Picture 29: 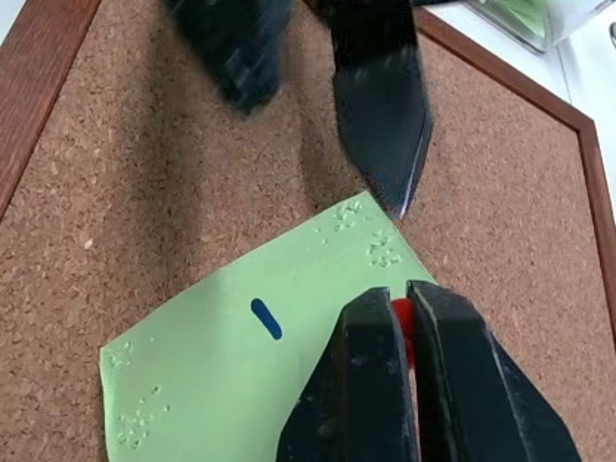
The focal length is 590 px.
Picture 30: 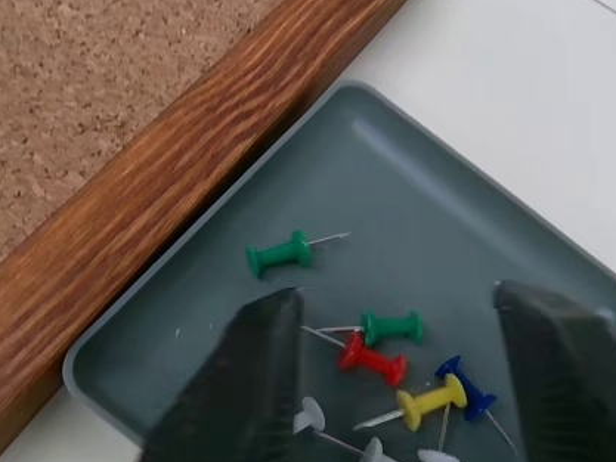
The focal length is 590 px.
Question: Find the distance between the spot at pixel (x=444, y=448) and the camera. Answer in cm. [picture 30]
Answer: ~12.5 cm

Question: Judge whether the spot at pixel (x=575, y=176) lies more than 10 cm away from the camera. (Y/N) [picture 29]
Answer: Y

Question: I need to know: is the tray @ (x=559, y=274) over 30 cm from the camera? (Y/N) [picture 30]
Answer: N

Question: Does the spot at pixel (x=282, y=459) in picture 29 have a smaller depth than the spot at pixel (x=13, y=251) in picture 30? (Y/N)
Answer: Y

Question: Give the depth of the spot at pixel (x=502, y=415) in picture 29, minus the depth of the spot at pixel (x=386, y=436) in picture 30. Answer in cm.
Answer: -5.9 cm

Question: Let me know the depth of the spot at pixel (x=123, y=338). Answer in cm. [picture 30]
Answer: ~11.4 cm

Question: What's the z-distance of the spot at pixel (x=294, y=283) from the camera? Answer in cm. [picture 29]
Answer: ~12.7 cm

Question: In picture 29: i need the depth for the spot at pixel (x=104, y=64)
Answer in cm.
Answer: ~18.3 cm

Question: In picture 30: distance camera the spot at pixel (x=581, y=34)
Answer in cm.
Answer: ~19.3 cm

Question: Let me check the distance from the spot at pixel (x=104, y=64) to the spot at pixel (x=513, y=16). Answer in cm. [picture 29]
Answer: ~28.3 cm

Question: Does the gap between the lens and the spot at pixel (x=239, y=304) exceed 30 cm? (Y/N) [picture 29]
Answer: N

